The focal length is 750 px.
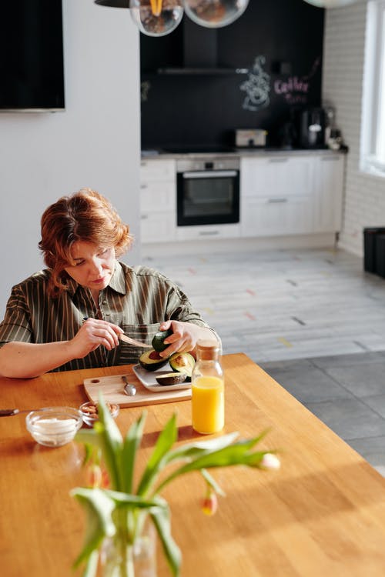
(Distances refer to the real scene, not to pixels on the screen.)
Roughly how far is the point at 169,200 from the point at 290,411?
499 cm

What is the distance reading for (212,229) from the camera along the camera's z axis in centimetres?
680

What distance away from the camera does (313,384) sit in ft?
12.6

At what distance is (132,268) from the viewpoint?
2.26 metres

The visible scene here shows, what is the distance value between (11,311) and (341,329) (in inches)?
119

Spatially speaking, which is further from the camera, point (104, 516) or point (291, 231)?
point (291, 231)

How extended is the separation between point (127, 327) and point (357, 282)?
3.99 metres

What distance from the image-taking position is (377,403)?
3605 millimetres

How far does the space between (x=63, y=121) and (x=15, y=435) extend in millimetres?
2265

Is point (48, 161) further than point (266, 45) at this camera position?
No

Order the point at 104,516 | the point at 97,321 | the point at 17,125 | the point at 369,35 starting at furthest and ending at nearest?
1. the point at 369,35
2. the point at 17,125
3. the point at 97,321
4. the point at 104,516

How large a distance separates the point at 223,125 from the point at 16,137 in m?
3.94

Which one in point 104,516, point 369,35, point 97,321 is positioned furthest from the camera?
point 369,35

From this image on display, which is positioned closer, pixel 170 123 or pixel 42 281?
pixel 42 281

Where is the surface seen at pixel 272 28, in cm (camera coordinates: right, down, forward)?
(77, -248, 719)

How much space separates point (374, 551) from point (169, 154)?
5.50 m

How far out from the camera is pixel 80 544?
1263 mm

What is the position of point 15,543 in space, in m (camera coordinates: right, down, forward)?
(-0.30, 0.43, 1.27)

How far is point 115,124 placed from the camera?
3682mm

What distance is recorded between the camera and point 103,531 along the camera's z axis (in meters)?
0.86

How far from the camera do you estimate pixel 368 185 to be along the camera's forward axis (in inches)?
261

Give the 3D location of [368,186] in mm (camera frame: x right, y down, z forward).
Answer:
(1546, -896, 6625)

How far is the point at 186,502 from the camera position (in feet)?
4.53
